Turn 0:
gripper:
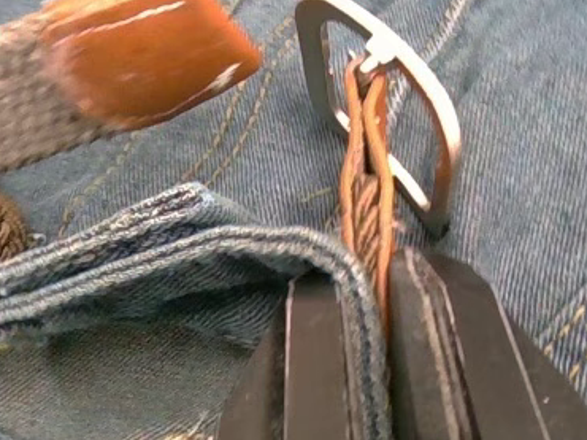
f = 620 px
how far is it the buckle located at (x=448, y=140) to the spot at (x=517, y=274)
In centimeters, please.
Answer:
2.6 cm
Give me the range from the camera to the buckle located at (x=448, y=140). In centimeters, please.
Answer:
10.2 cm
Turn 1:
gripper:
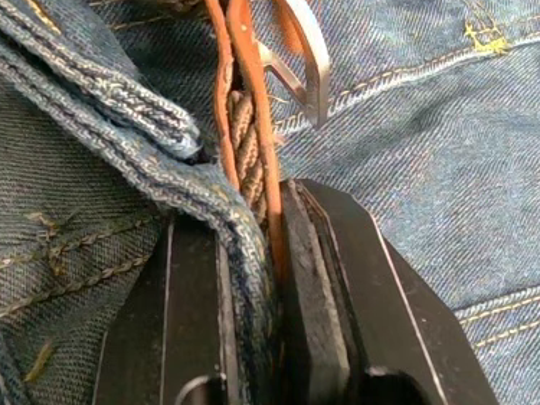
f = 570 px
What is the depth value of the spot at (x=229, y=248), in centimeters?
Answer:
7.3 cm
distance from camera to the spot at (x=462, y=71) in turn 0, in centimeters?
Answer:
14.3 cm
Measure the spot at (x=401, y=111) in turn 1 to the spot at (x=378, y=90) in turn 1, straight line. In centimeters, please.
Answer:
0.8 cm
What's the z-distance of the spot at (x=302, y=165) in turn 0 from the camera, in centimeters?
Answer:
14.3 cm
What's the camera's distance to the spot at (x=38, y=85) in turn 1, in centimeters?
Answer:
7.7 cm
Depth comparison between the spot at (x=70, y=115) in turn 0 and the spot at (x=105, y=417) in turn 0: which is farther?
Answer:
the spot at (x=70, y=115) in turn 0
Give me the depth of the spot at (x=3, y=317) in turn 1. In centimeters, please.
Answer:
8.5 cm
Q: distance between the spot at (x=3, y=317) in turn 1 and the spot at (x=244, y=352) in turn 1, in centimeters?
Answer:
4.0 cm
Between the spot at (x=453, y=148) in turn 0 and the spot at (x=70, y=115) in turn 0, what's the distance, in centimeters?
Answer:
7.8 cm
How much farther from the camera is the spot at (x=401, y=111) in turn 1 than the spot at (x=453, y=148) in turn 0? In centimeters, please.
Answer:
4.4 cm
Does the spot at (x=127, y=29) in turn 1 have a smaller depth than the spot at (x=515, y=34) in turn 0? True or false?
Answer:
true
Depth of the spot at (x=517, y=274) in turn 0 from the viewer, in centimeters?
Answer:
10.5 cm
